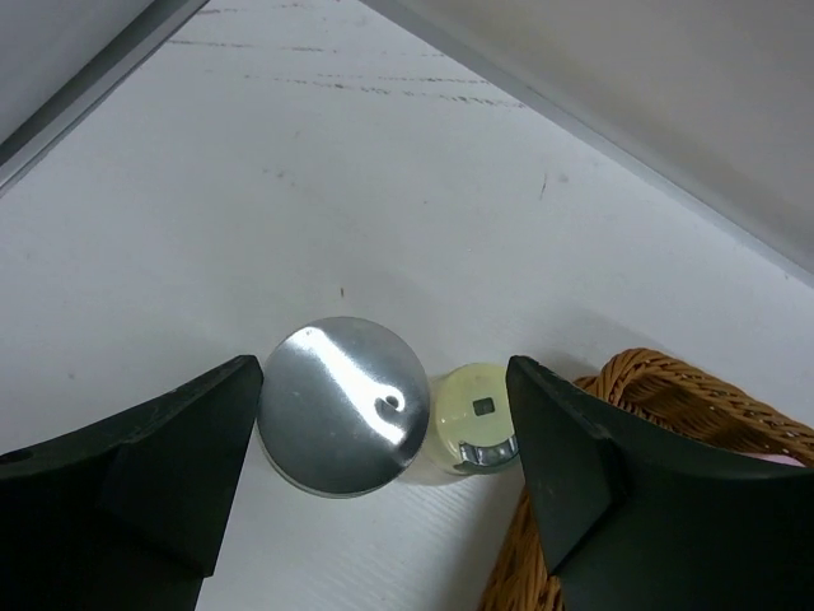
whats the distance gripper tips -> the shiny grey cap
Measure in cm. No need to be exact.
2
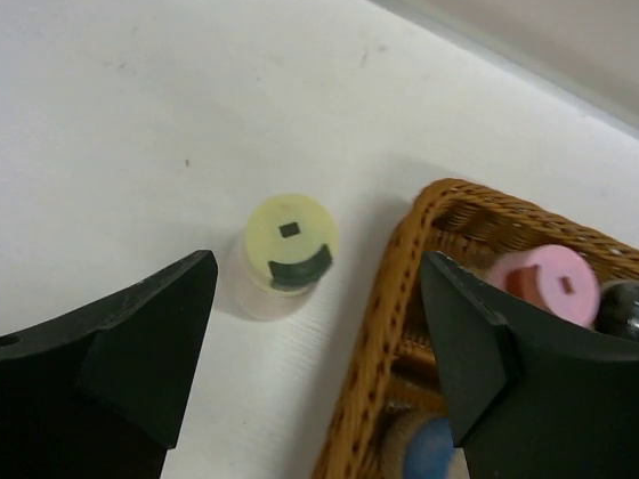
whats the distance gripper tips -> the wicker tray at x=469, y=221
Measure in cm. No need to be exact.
21
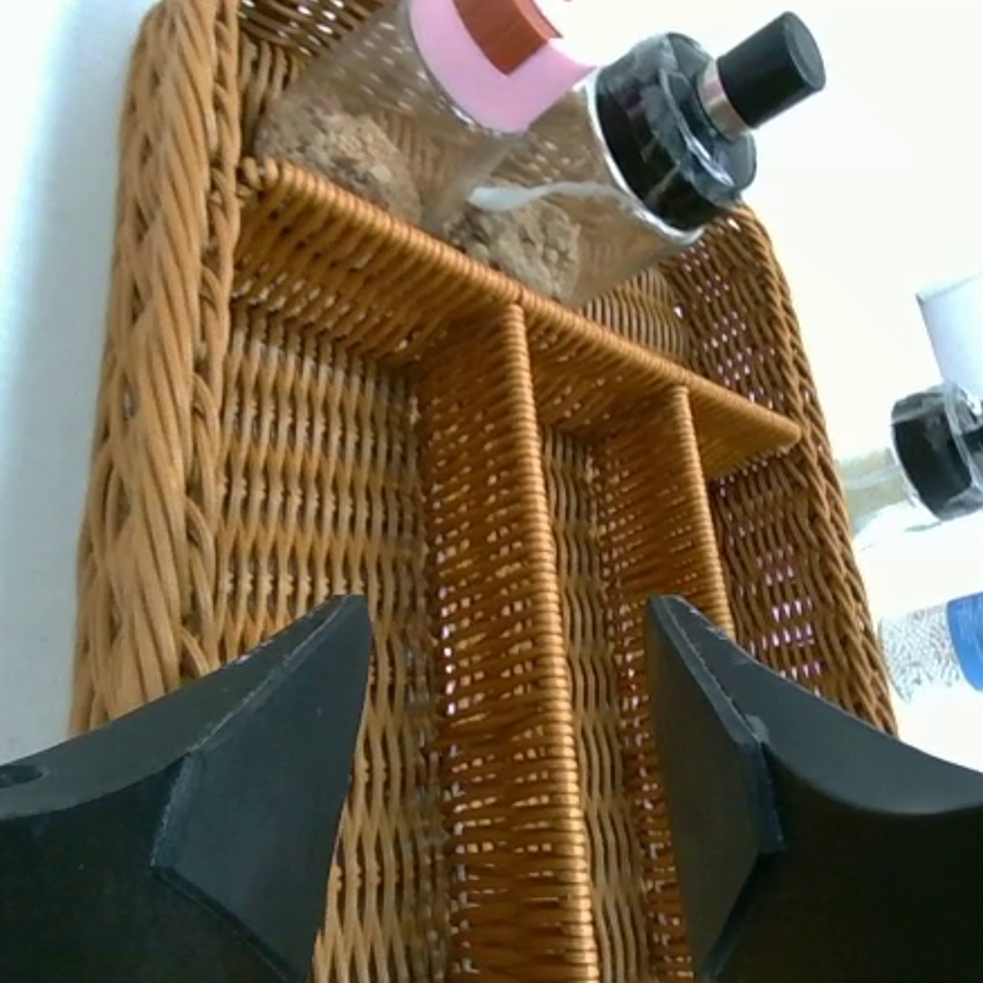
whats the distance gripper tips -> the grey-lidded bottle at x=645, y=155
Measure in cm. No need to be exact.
17
